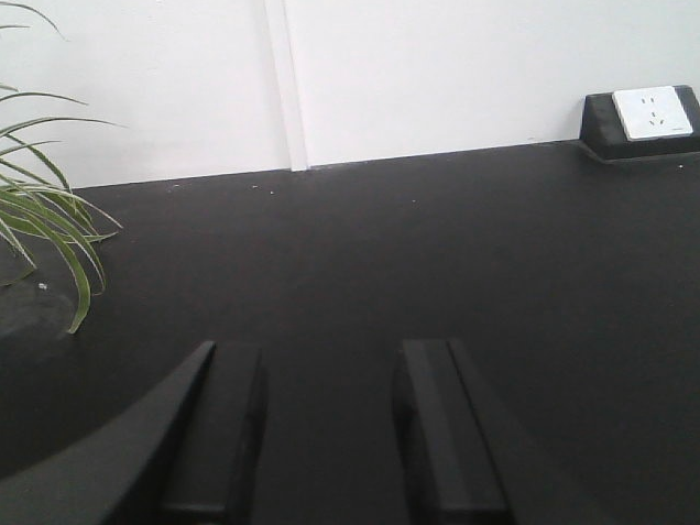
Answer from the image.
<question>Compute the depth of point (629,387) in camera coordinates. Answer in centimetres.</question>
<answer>approximately 39.8 centimetres</answer>
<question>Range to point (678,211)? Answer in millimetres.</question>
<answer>approximately 591 millimetres</answer>
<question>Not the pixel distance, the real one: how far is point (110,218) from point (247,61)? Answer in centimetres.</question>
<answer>approximately 28.3 centimetres</answer>
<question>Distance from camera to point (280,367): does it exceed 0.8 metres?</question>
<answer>no</answer>
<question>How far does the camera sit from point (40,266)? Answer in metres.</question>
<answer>approximately 0.629 metres</answer>
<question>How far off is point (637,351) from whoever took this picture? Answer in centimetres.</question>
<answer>approximately 42.7 centimetres</answer>
